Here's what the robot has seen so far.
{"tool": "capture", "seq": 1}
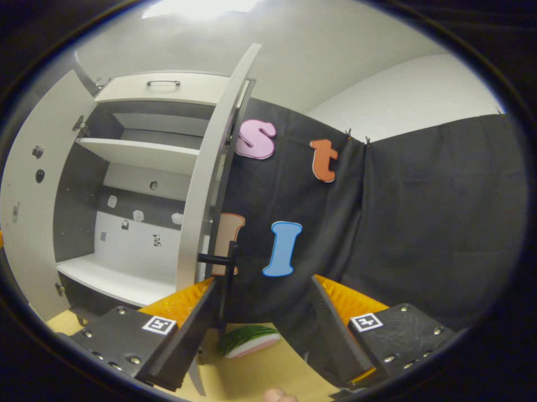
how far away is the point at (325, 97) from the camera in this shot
177.6 centimeters
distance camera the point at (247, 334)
46.4 centimeters
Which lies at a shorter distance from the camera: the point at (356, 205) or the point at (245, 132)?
the point at (245, 132)
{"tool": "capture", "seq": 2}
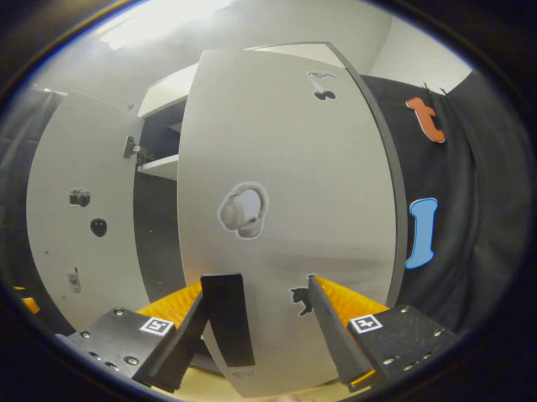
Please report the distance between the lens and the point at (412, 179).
51.0 centimeters
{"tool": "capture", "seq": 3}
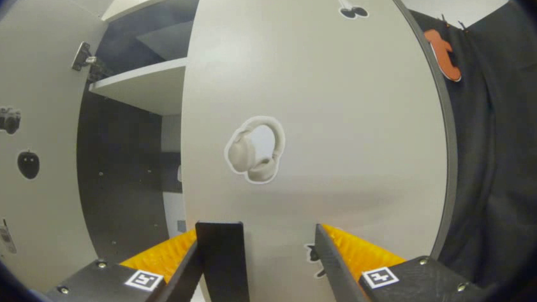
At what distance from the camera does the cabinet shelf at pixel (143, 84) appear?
27.6 centimeters
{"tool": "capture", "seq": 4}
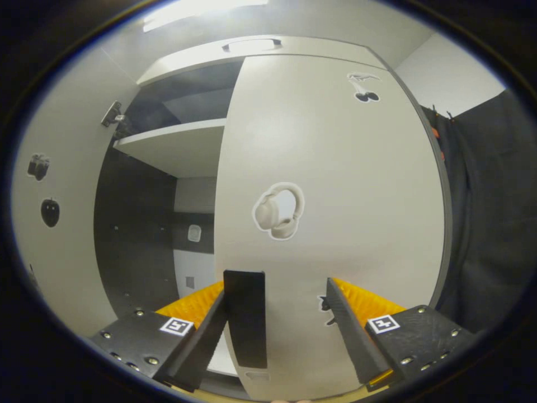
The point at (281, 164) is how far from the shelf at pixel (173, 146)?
23.0 centimeters
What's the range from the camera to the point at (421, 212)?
13.7 centimeters
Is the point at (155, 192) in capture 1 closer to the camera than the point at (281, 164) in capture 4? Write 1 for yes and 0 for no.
0
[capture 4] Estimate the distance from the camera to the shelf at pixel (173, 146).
27.7 centimeters
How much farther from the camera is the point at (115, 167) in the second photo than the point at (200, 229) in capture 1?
15.0 centimeters
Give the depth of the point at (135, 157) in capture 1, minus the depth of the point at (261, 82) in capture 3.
26.7 centimeters
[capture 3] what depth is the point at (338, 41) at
16.2 centimeters
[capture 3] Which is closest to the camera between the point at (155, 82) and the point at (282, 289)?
the point at (282, 289)
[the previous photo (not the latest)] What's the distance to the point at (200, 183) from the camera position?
15.8 centimeters
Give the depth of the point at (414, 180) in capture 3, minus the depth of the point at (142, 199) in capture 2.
-22.2 centimeters
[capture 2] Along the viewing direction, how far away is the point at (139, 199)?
36.2 centimeters
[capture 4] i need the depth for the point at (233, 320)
11.4 centimeters
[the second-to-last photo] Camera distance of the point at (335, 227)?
15.0 centimeters
